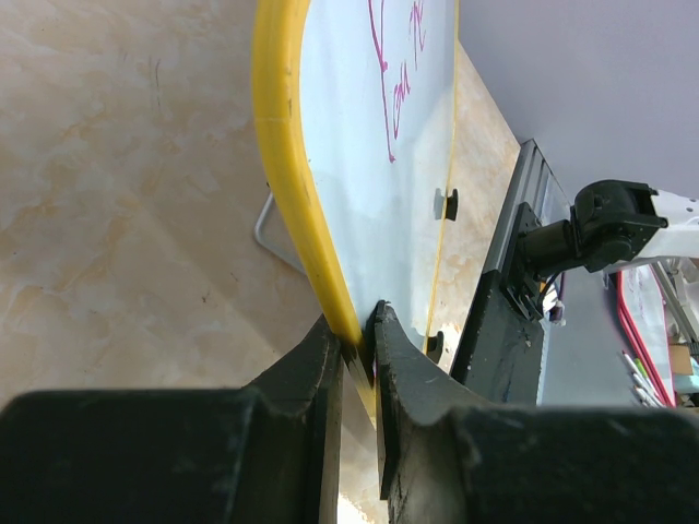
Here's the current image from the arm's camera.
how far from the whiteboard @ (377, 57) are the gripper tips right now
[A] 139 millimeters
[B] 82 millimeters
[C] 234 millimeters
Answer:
B
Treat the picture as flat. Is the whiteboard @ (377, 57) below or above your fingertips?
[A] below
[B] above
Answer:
B
